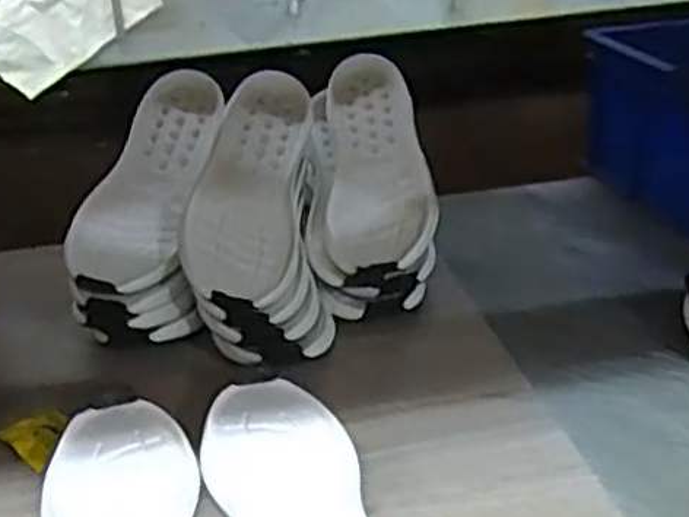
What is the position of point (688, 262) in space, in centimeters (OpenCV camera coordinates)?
(34.7, 0.4, 95.0)

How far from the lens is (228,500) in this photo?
2.069 ft

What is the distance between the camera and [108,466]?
2.169 feet

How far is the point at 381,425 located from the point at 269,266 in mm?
181

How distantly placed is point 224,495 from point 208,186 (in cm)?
31.6

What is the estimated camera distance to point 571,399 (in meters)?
0.75

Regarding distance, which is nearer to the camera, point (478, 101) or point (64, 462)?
point (64, 462)

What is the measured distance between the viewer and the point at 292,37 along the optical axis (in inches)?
14.45

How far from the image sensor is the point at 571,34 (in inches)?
43.45

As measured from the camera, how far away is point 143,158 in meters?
0.90

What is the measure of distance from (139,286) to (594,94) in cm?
60.0

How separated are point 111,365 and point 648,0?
1.917 feet

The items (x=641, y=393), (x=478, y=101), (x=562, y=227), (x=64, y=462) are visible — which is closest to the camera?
(x=64, y=462)

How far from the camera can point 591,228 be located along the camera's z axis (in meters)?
1.03

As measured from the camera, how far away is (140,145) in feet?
2.97

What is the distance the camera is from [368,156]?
3.014 feet

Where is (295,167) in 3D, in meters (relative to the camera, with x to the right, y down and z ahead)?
(-0.047, -0.087, 0.884)

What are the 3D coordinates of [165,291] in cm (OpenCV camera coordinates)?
(-16.0, 2.9, 82.6)

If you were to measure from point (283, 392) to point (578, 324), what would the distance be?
0.975 feet

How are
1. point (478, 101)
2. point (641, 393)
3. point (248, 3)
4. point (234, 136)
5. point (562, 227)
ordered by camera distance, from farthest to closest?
point (478, 101), point (562, 227), point (234, 136), point (641, 393), point (248, 3)

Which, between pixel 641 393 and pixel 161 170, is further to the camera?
pixel 161 170

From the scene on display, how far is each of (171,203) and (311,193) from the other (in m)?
0.15

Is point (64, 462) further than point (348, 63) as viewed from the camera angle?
No
